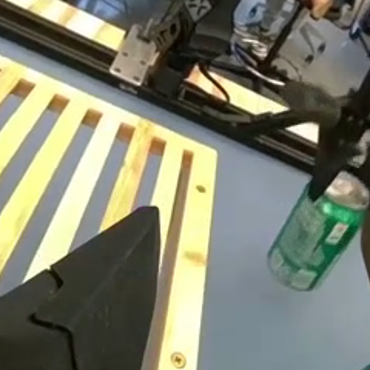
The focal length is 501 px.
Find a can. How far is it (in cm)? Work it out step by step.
Location: (318, 247)
Edge pixels: (291, 211), (346, 248)
Size in the image = √((346 - 291)² + (248 - 211)²) = 66 px
Real size ≈ 6.4 cm
Depth = focal length × real size / size in the image = 501 × 6.4 / 66 = 48.6 cm
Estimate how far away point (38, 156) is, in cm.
31.8
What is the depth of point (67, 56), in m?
0.731
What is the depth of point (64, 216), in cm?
29.2
